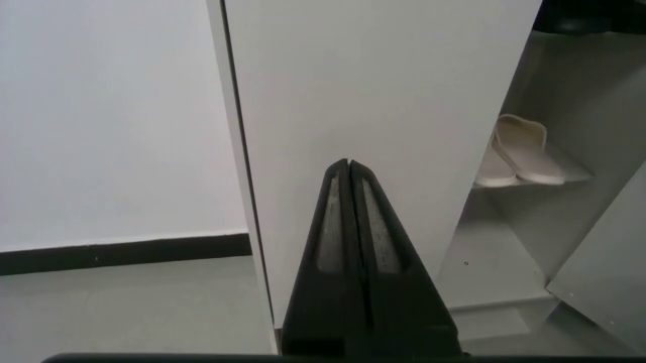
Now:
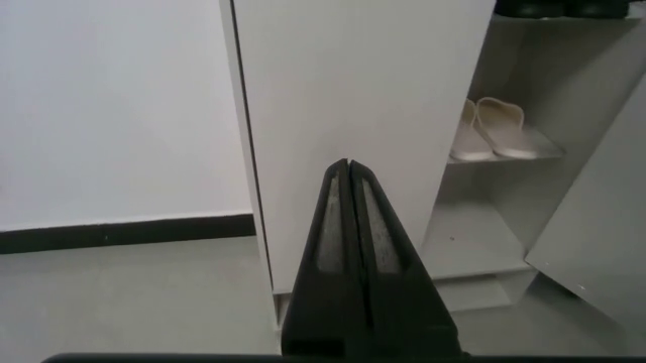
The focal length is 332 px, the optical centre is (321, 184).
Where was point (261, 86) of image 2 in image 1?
[257, 115]
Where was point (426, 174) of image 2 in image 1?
[444, 207]
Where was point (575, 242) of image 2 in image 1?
[607, 275]
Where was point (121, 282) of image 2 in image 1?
[111, 308]
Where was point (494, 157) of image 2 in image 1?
[517, 182]
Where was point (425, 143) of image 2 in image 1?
[445, 174]
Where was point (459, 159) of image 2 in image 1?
[480, 185]
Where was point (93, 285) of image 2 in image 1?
[81, 311]
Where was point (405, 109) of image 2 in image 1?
[424, 138]
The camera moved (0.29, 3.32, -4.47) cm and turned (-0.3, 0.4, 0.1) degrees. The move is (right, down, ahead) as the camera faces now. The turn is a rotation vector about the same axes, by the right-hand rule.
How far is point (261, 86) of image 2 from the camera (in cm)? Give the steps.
Match in image 1: (257, 115)
Lens distortion: small
Corrected for the turn = (257, 115) rotated by (0.3, -0.4, -0.1) degrees = (254, 113)
Parallax in y = 113 − 86 = 27 px
Pixels from centre = 113 − 184 = -71 px
Depth = (focal length × move down − pixels from centre × move ahead) / parallax = (332 × 3.32 − (-71) × (-4.47)) / 27 = (1102.24 − 317.37) / 27 = 784.87 / 27 = 29.1 cm
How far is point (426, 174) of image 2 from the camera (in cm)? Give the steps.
Match in image 1: (444, 207)
Lens distortion: small
Corrected for the turn = (444, 207) rotated by (0.3, -0.4, -0.1) degrees = (441, 205)
Parallax in y = 205 − 174 = 31 px
Pixels from centre = 205 − 184 = 21 px
Depth = (focal length × move down − pixels from centre × move ahead) / parallax = (332 × 3.32 − 21 × (-4.47)) / 31 = (1102.24 − (-93.87)) / 31 = 1196.11 / 31 = 38.6 cm
